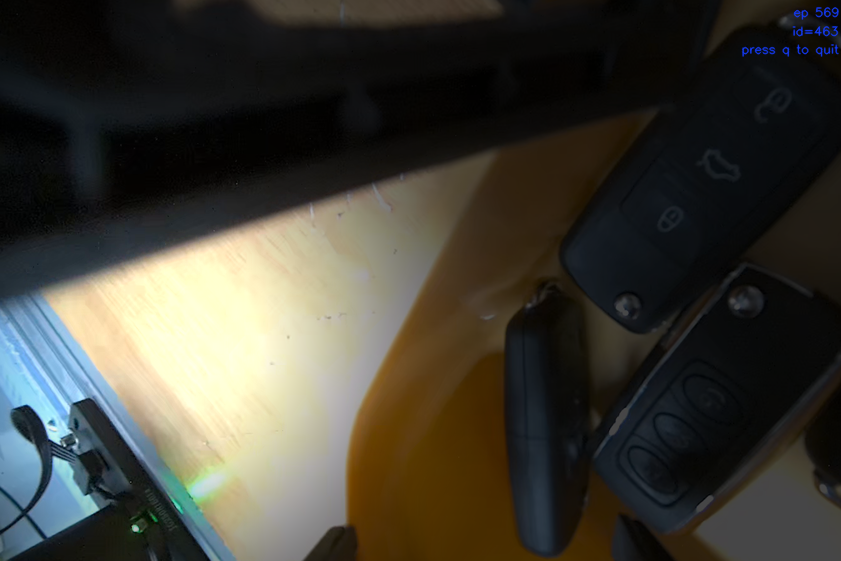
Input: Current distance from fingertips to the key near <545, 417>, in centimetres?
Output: 3.2 cm
